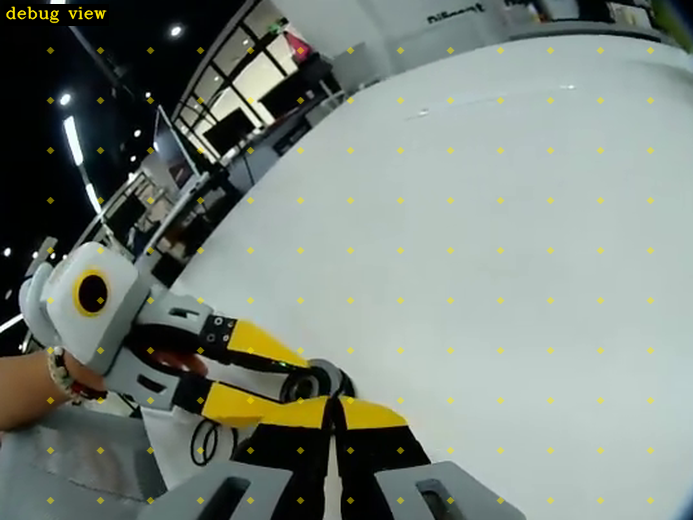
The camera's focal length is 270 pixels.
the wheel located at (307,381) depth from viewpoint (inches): 5.2
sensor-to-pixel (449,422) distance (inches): 3.9
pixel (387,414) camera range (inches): 3.3
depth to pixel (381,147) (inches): 14.3
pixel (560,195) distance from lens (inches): 5.5
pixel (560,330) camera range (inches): 3.7
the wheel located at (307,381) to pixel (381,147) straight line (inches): 12.9
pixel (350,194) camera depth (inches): 12.1
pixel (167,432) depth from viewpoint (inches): 7.5
